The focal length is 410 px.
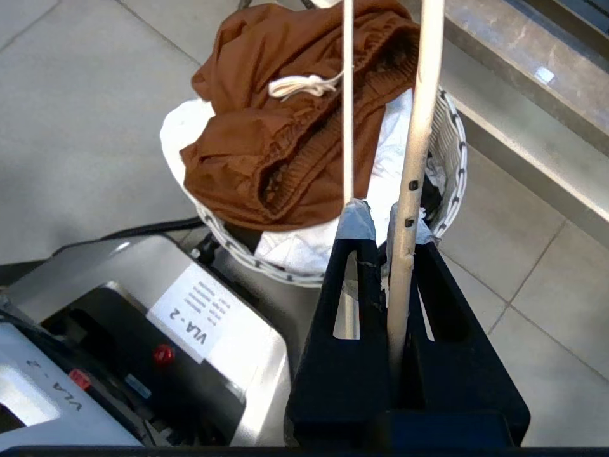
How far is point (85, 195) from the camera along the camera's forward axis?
2.919ft

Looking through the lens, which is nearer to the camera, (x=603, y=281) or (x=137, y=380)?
(x=137, y=380)

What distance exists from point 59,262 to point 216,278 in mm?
222

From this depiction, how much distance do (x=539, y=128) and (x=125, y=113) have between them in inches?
33.10

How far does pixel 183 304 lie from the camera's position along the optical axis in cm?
57.9

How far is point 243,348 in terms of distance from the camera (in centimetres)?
56.4

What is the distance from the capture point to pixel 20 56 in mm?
967

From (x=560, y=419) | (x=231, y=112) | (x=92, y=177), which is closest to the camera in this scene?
(x=231, y=112)

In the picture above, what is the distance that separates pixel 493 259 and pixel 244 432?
58.1cm

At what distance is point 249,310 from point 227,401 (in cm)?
12.2

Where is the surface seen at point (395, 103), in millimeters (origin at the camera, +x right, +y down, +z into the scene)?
(116, -159, 513)

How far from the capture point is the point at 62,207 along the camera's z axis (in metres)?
0.885

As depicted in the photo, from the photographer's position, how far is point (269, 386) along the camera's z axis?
55.2cm

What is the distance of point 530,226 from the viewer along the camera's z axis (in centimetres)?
82.6

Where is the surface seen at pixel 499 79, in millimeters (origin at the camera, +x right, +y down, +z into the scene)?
(333, -255, 670)

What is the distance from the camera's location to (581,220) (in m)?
0.800

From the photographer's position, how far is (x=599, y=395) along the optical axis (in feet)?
2.462

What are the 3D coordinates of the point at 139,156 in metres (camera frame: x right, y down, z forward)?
(-0.344, -0.152, 0.905)

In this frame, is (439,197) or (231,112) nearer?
(231,112)

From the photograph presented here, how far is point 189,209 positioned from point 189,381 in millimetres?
397

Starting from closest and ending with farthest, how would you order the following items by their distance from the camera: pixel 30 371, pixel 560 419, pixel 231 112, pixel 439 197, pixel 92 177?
pixel 30 371, pixel 231 112, pixel 439 197, pixel 560 419, pixel 92 177

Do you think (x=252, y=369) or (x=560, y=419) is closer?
(x=252, y=369)

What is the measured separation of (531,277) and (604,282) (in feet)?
0.511
